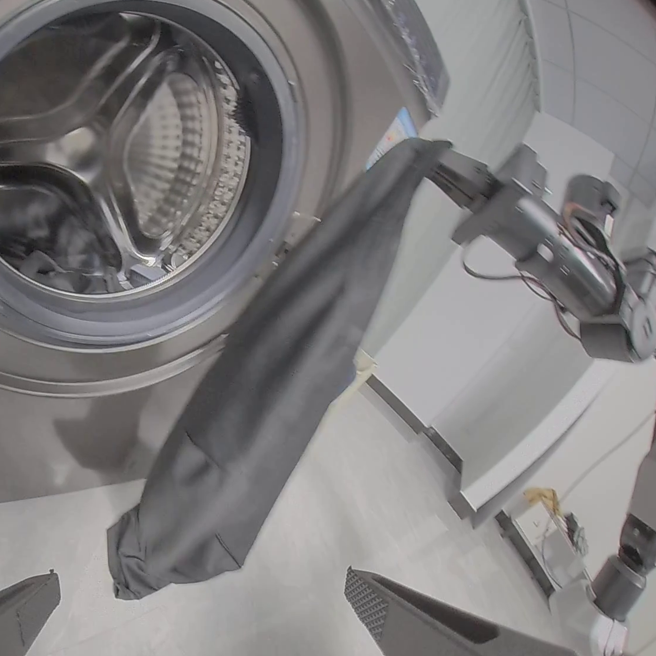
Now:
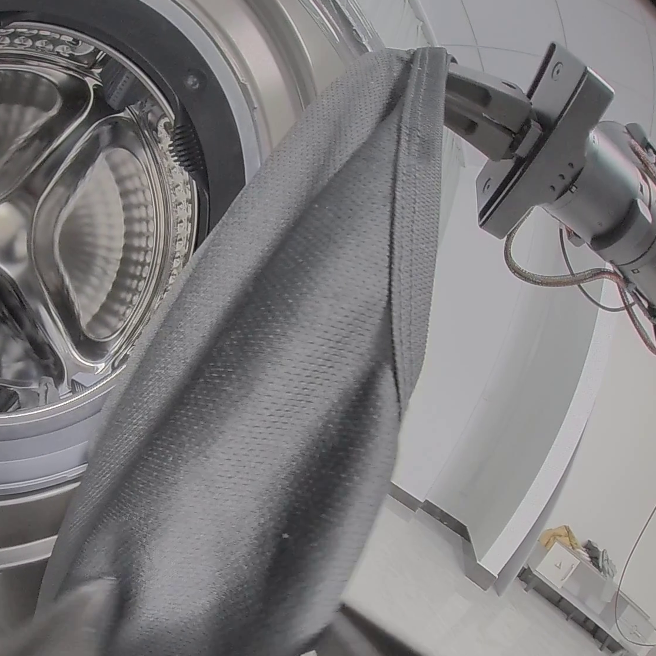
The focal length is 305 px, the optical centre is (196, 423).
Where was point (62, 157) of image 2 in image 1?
[132, 84]
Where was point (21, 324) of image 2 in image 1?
[88, 219]
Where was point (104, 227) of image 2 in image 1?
[163, 142]
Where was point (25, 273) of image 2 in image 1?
[96, 182]
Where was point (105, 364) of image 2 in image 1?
[156, 258]
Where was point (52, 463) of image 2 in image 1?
[141, 326]
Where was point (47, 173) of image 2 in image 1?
[120, 98]
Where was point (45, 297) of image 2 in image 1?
[112, 202]
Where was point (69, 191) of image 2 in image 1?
[138, 112]
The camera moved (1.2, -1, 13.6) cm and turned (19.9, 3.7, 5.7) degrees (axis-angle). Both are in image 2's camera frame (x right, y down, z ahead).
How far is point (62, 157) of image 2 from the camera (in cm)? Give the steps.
Same point in image 1: (132, 84)
Lens distortion: too large to triangulate
Depth by eye: about 29.9 cm
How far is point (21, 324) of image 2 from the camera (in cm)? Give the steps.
Same point in image 1: (88, 219)
Lens distortion: too large to triangulate
Depth by eye: about 38.5 cm
